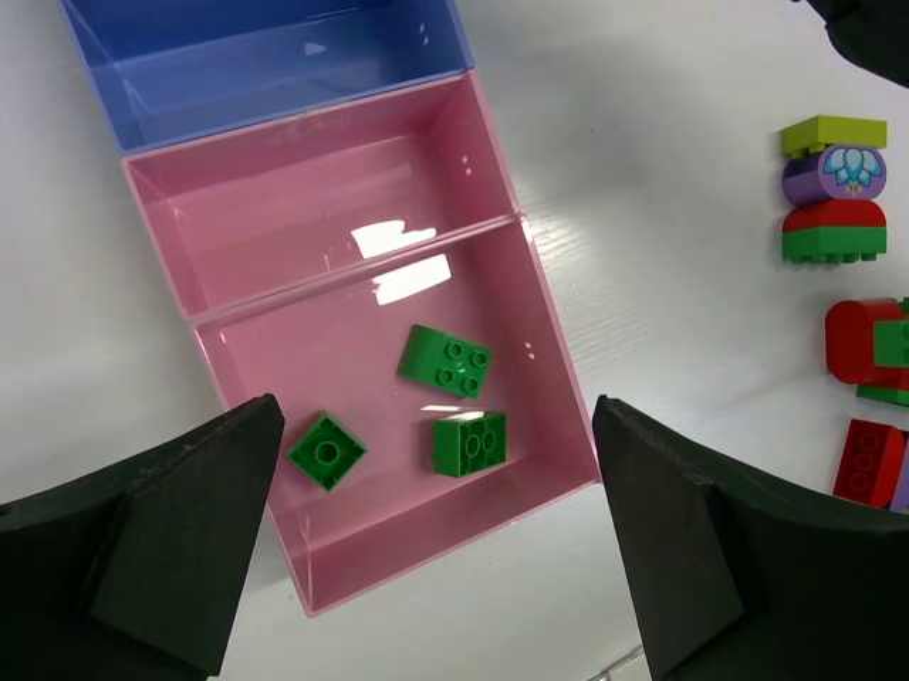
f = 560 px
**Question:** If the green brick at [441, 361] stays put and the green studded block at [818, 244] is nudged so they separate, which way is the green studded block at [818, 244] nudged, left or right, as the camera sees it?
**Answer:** Right.

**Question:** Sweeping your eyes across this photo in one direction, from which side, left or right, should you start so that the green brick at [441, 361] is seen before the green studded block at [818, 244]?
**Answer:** Left.

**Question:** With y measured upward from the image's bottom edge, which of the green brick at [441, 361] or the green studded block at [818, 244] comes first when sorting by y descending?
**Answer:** The green studded block.

